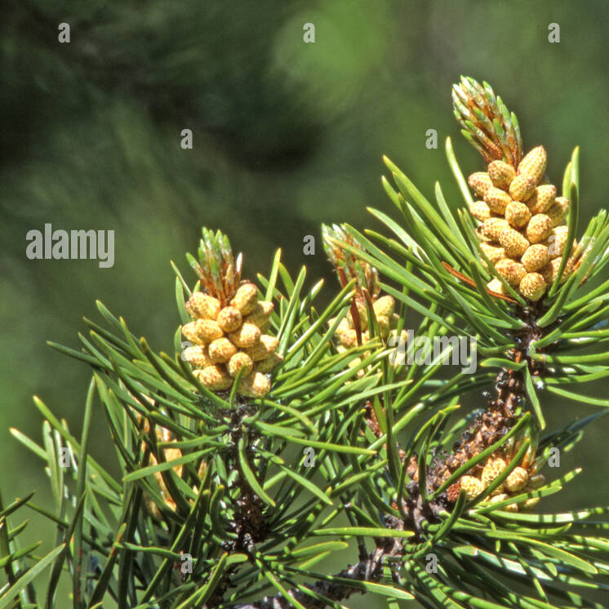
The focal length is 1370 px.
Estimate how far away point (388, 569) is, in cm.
30.9
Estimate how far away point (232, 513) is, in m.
0.311
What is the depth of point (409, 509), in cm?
30.9
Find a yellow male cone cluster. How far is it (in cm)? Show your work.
Location: (511, 195)
Edges: (473, 78), (541, 297)
Size in pixels = √((541 - 473)² + (297 - 78)²) = 229 px
Physical size ≈ 4.9 cm
Depth = focal length · physical size / size in pixels = 1370 · 4.9 / 229 = 29.3 cm
